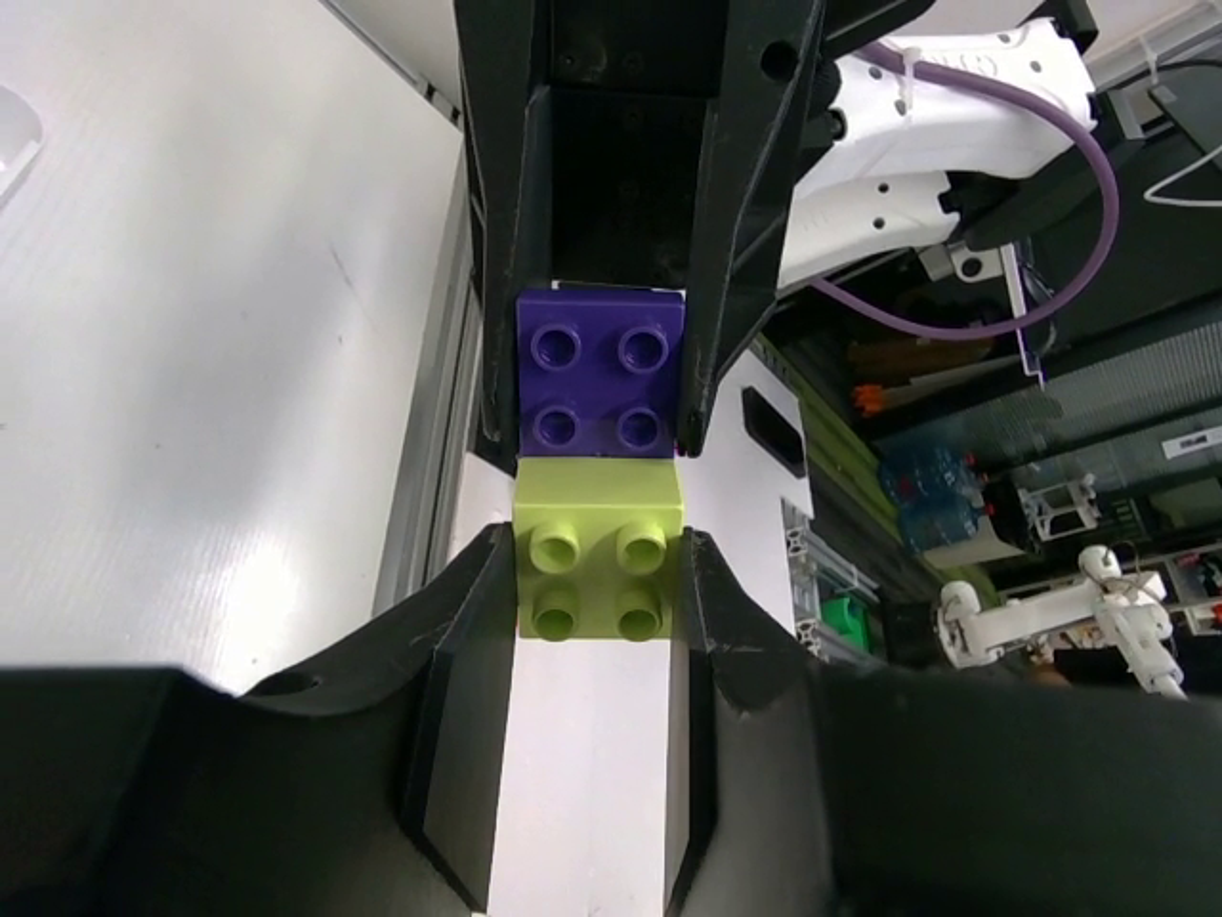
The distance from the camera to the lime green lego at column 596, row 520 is 13.8 centimeters.
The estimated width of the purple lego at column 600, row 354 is 3.1 centimeters.
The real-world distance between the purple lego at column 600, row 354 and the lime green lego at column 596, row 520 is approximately 3.3 centimeters.
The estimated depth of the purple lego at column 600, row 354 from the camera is 14.6 centimeters.
